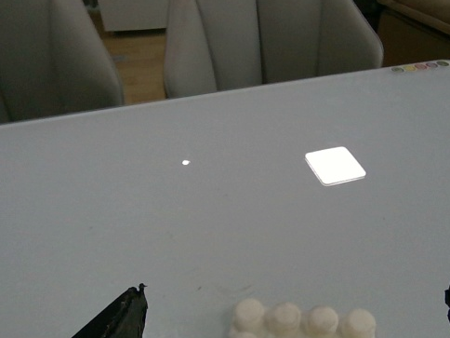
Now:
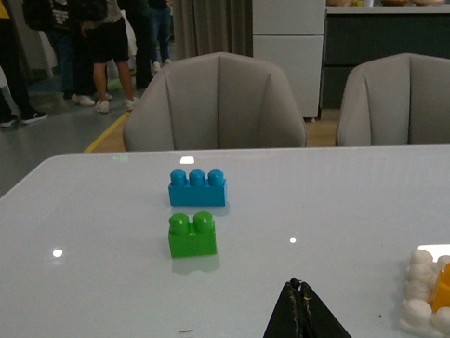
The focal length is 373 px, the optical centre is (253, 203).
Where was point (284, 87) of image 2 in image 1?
[78, 10]
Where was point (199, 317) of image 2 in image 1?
out of view
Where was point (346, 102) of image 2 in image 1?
[171, 29]
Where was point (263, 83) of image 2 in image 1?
[44, 4]
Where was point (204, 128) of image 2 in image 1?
out of view
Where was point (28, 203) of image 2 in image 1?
out of view
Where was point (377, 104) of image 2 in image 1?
[215, 26]
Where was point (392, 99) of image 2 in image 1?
[235, 16]
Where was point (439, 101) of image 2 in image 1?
[292, 16]
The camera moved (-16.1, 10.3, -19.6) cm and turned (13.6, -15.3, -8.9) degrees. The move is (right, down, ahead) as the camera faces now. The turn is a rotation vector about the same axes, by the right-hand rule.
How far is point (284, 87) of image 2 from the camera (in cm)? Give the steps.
Match in image 1: (78, 10)
Lens distortion: small
Corrected for the turn = (78, 10) rotated by (-13.6, 15.3, 8.9) degrees = (218, 107)
Shift in x = 218 − 284 = -66 px
Pixels from centre = 218 − 253 = -35 px
Depth = (focal length × move right − pixels from centre × move ahead) ÷ shift = (373 × (-16.1) − (-35) × (-19.6)) ÷ (-66) = (-6005.3 − 686) ÷ (-66) = -6691.3 ÷ (-66) = 101.4 cm
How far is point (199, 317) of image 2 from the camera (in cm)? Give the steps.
Match in image 1: out of view, so can't triangulate
Estimated depth ≈ 42.5 cm
